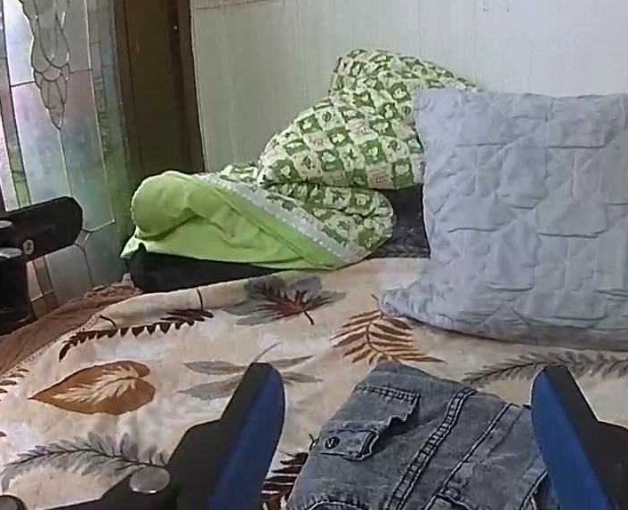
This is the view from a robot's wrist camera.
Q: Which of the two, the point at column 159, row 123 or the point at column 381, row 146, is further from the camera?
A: point at column 159, row 123
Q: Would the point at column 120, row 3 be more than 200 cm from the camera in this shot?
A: no
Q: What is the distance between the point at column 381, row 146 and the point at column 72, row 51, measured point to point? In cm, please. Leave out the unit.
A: 75.9
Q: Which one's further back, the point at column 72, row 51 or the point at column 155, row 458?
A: point at column 72, row 51
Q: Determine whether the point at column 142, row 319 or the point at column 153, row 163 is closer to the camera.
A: point at column 142, row 319
